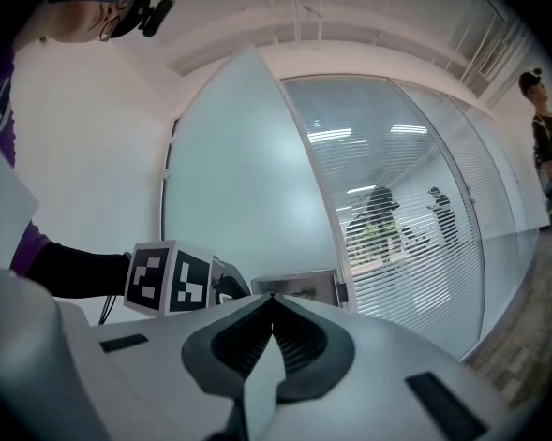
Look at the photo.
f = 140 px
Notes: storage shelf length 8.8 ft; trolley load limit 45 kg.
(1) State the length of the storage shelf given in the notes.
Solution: 8.8 ft
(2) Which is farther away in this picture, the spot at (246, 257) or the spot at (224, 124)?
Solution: Seen from the camera, of the spot at (246, 257) and the spot at (224, 124) the further one is the spot at (224, 124).
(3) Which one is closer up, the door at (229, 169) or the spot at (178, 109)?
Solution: Of the two, the door at (229, 169) and the spot at (178, 109), the one nearest the camera is the door at (229, 169).
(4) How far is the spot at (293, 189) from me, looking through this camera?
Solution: Looking through the camera, the spot at (293, 189) is about 64 cm away.
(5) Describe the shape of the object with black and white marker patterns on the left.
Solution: It is shaped like a cube.
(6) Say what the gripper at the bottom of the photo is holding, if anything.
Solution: The gripper doesn't appear to be holding anything.
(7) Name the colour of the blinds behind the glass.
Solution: White or pale grey.
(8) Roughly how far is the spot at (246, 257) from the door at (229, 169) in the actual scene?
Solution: distance from the spot at (246, 257) to the door at (229, 169) is roughly 46 cm
